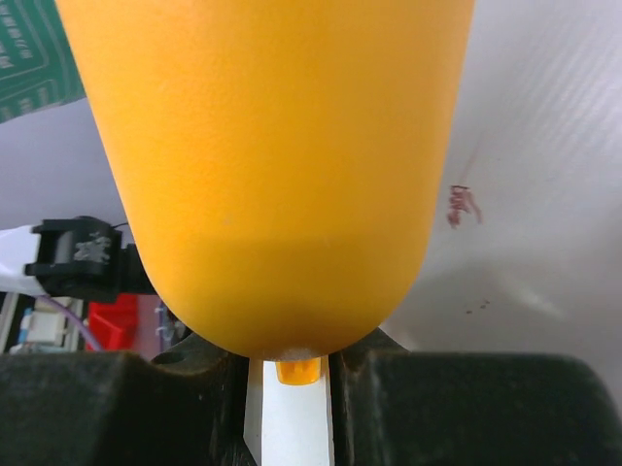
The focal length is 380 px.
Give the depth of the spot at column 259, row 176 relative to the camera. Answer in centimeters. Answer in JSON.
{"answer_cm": 5.4}
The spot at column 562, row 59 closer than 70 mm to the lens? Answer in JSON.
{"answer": false}
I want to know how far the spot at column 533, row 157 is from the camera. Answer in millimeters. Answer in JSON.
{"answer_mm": 116}
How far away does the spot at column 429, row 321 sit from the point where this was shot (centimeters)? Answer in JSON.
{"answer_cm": 14.3}
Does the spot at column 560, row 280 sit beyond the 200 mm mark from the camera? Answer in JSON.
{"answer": false}
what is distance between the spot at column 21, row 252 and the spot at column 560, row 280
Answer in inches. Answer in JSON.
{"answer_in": 18.0}
